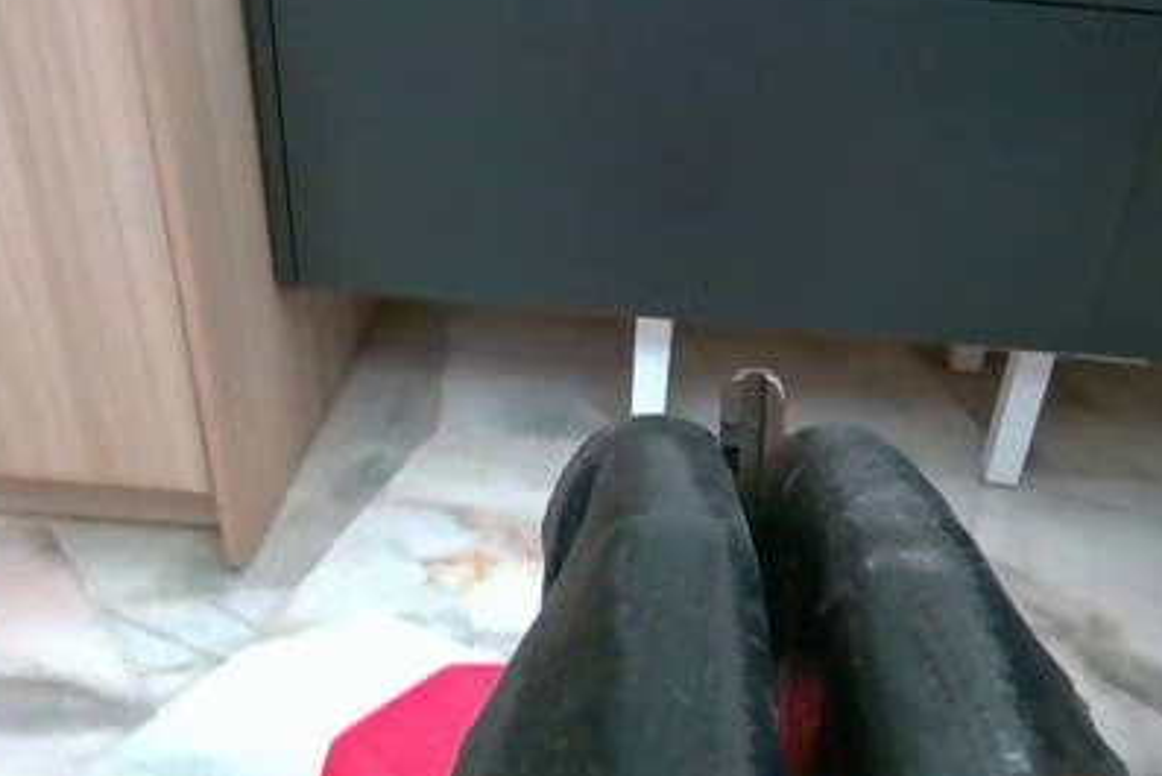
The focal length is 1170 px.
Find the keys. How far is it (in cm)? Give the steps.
Location: (747, 414)
Edges: (753, 370), (753, 505)
Size in the image = 505 - 370 = 135 px
Physical size ~ 1.1 cm
Distance from the camera = focal length * physical size / size in the image = 1170 * 1.1 / 135 = 9.5 cm
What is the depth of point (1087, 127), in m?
0.98
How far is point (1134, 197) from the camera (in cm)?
101.8
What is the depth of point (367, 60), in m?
0.98
